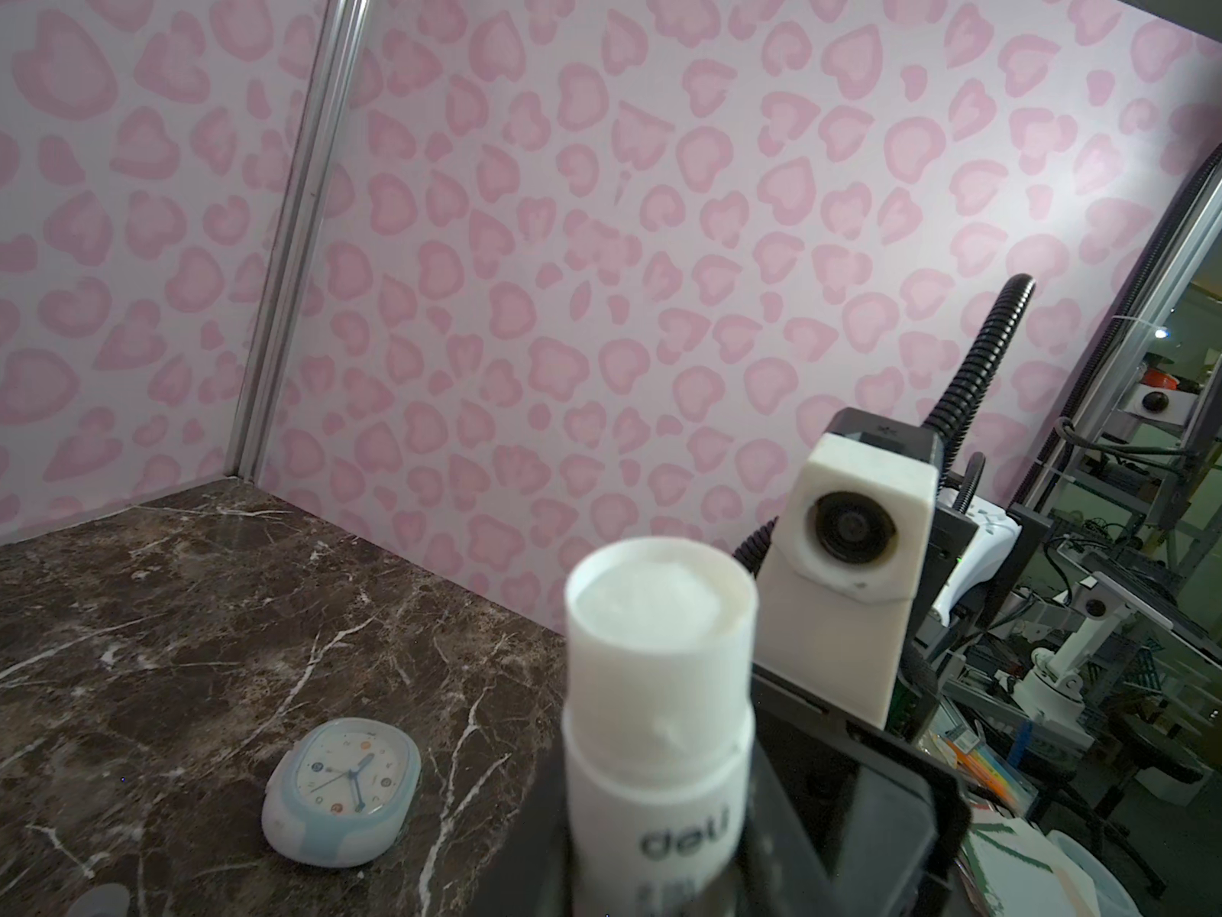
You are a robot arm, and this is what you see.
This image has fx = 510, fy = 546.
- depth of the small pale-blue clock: 38.6 centimeters
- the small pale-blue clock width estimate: 9.9 centimeters
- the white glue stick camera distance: 5.6 centimeters
